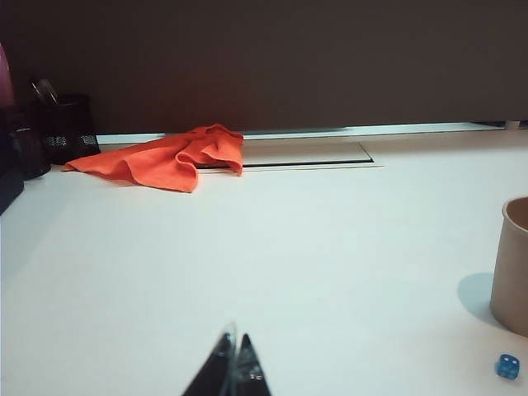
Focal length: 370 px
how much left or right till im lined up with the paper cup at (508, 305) right 193 millimeters
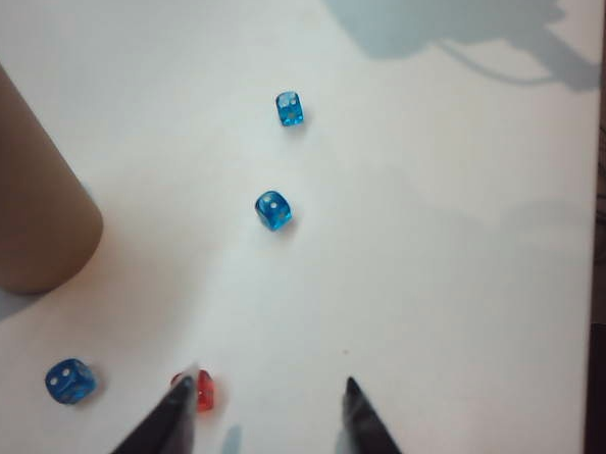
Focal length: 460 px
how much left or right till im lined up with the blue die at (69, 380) left 77 millimeters
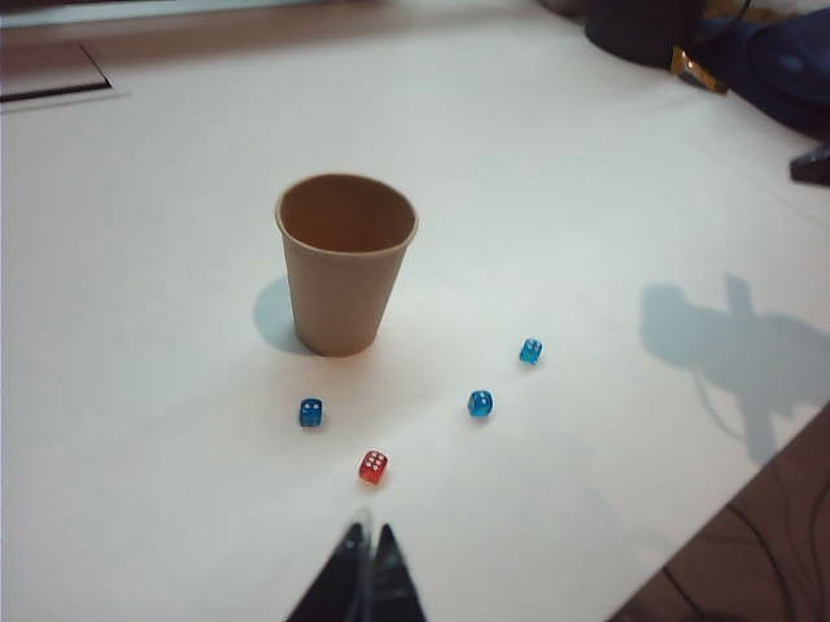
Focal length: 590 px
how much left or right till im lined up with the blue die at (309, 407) left 56 millimeters
